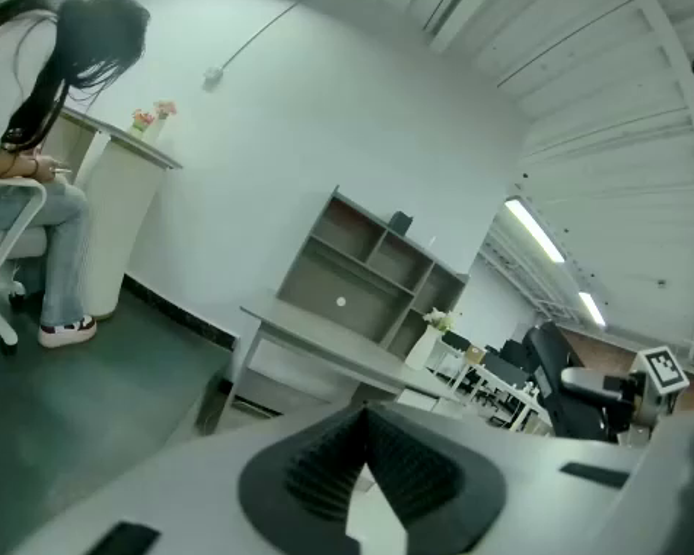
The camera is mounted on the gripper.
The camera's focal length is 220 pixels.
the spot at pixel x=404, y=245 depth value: 1143mm.
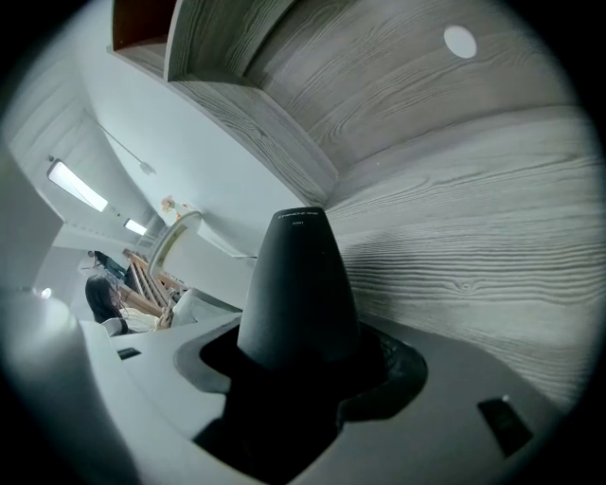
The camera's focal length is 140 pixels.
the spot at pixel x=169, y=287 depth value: 2544mm.
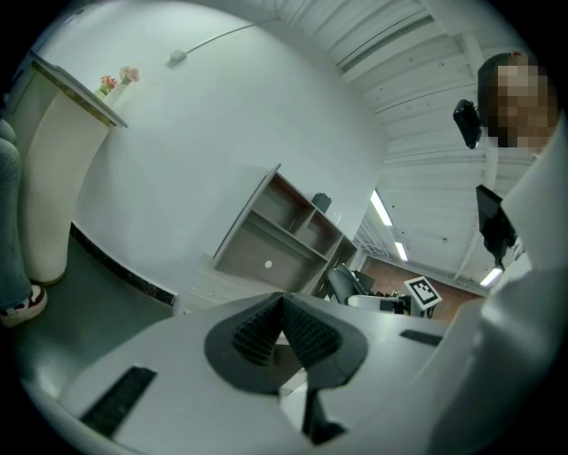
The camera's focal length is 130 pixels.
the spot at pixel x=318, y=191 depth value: 935mm.
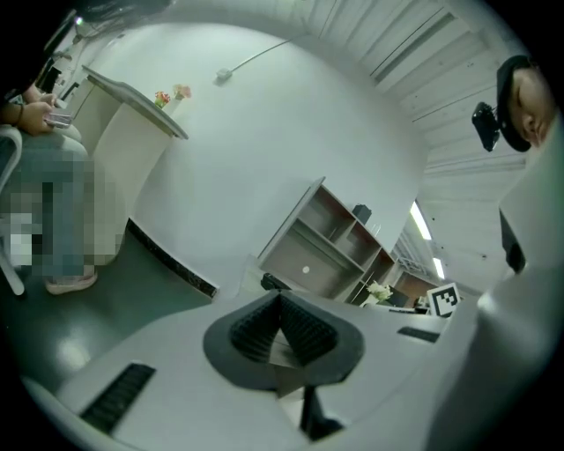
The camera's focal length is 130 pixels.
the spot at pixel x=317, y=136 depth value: 800mm.
